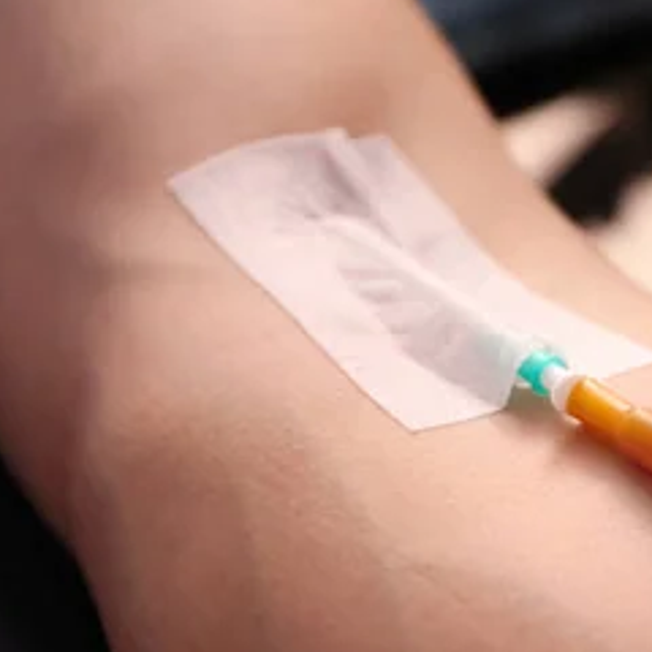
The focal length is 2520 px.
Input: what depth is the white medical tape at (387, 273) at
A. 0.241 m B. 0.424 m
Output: B
